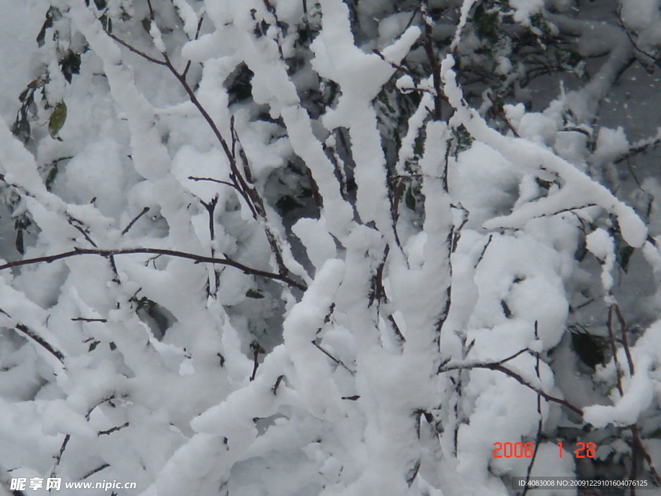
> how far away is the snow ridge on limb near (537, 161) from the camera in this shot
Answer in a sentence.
The snow ridge on limb near (537, 161) is at a depth of 85.2cm.
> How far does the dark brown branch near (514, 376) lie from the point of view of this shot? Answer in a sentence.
Looking through the camera, the dark brown branch near (514, 376) is about 98.7cm away.
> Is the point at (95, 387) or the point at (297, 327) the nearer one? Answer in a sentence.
Out of the point at (95, 387) and the point at (297, 327), closest to the camera is the point at (297, 327).
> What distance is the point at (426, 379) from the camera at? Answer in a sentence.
Looking through the camera, the point at (426, 379) is about 98.5cm away.
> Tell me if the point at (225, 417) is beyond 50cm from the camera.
yes
